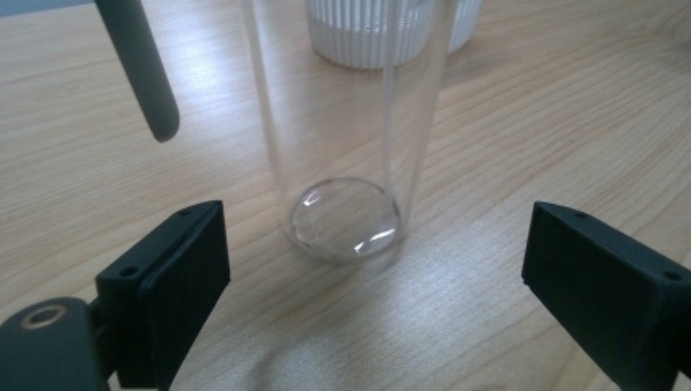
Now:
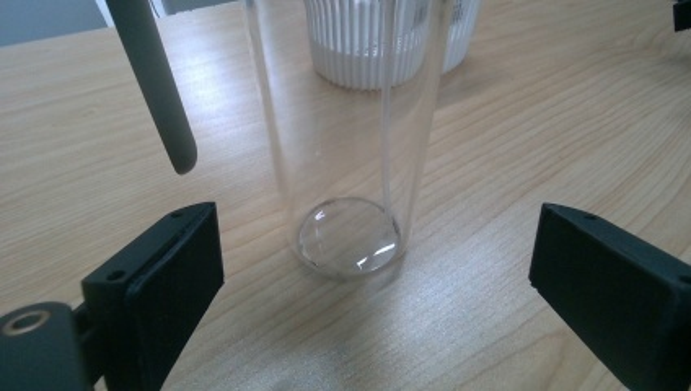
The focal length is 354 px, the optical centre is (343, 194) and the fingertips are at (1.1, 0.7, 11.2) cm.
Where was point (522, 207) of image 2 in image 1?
[530, 190]
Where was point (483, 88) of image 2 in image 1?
[489, 70]
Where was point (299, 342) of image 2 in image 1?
[290, 328]
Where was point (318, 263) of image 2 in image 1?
[313, 245]
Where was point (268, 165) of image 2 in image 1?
[261, 143]
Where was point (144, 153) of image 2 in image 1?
[130, 130]
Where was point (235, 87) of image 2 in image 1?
[228, 64]
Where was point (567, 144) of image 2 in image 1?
[578, 127]
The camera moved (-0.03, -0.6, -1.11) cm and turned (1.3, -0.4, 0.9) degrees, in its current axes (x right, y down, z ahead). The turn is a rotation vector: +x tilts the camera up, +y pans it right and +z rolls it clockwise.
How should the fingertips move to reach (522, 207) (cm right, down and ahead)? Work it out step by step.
In image 1: (530, 190)
Lens distortion: small
Corrected for the turn = (530, 190) rotated by (-1.3, 0.4, -0.9) degrees = (533, 195)
Parallax in y = 195 - 207 = -12 px
Pixels from centre = 195 - 194 = 1 px
Depth = (focal length * move down - pixels from centre * move ahead) / parallax = (354 * (-0.6) - 1 * (-1.11)) / (-12) = (-212.4 - (-1.11)) / (-12) = -211.29 / (-12) = 17.6 cm
Right of the camera = (x - centre x) * depth / focal length = (522 - 343) * 17.6 / 354 = 8.9 cm
Down from the camera = (y - centre y) * depth / focal length = (207 - 194) * 17.6 / 354 = 0.6 cm
From the fingertips = (right, down, depth) - fingertips = (8.9, 0.6, 17.6) - (1.1, 0.7, 11.2) = (7.8, -0.1, 6.4) cm
Between the fingers? no
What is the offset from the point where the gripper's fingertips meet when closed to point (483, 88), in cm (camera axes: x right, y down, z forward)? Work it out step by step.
In image 1: (489, 70)
Lens distortion: small
Corrected for the turn = (489, 70) rotated by (-1.3, 0.4, -0.9) degrees = (489, 76)
Parallax in y = 76 - 88 = -12 px
Pixels from centre = 76 - 194 = -118 px
Depth = (focal length * move down - pixels from centre * move ahead) / parallax = (354 * (-0.6) - (-118) * (-1.11)) / (-12) = (-212.4 - 130.98) / (-12) = -343.38 / (-12) = 28.6 cm
Right of the camera = (x - centre x) * depth / focal length = (483 - 343) * 28.6 / 354 = 11.3 cm
Down from the camera = (y - centre y) * depth / focal length = (88 - 194) * 28.6 / 354 = -8.6 cm
From the fingertips = (right, down, depth) - fingertips = (11.3, -8.6, 28.6) - (1.1, 0.7, 11.2) = (10.2, -9.3, 17.4) cm
Between the fingers? no
